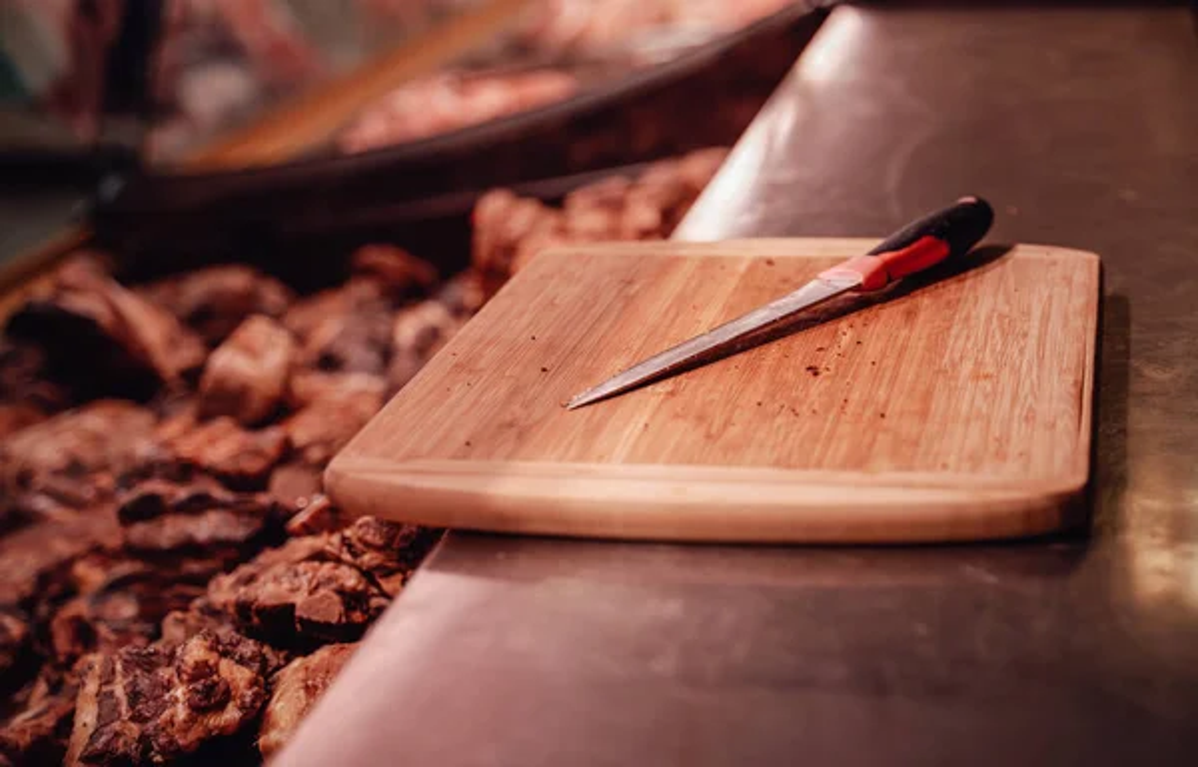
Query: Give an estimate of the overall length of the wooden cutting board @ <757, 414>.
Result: About 38.2 centimetres
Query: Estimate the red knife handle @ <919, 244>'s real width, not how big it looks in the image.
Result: About 2.7 centimetres
